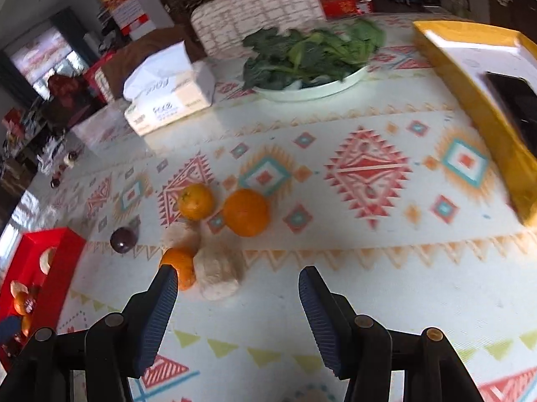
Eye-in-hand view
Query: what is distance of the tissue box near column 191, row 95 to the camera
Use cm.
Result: 34.4 centimetres.
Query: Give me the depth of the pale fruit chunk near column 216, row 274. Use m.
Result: 0.160 metres.
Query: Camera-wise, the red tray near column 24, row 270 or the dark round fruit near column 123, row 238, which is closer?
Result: The dark round fruit.
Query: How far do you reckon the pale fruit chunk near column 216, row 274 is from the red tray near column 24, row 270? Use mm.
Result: 457 millimetres.
